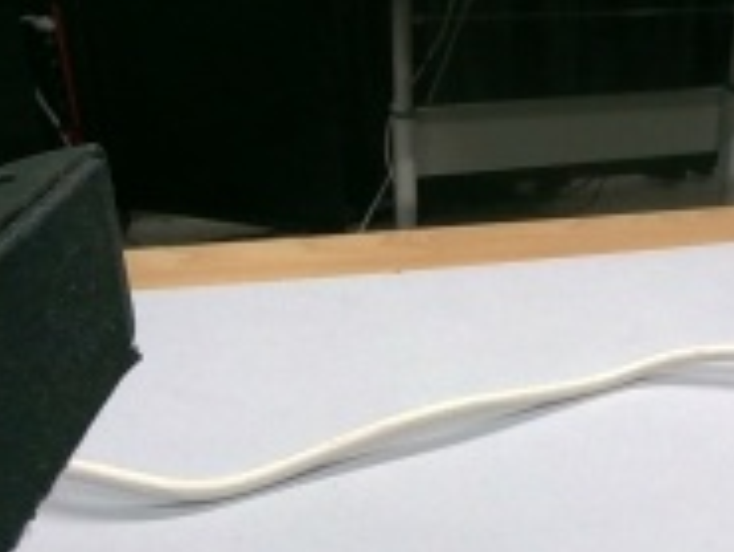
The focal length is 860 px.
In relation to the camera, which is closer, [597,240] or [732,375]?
[732,375]

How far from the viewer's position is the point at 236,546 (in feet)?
0.938

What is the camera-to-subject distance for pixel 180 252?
53.1 centimetres

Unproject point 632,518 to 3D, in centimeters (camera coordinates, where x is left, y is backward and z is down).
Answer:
(-8.8, -28.1, 8.0)

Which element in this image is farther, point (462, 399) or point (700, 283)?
point (700, 283)

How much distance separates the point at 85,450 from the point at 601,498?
0.188 meters

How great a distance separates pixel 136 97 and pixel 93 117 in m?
0.135

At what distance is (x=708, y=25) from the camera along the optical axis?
2.150 metres

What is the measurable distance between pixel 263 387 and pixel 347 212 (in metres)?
1.782

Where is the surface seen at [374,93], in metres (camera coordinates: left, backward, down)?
(-0.024, -2.079, -0.442)

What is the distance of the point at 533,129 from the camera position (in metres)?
1.908

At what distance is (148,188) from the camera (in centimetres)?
226.5

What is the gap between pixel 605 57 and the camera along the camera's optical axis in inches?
86.83

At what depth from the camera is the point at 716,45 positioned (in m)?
2.165

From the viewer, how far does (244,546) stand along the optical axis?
286mm

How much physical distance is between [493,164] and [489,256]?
1477mm

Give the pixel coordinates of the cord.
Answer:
(474, 407)
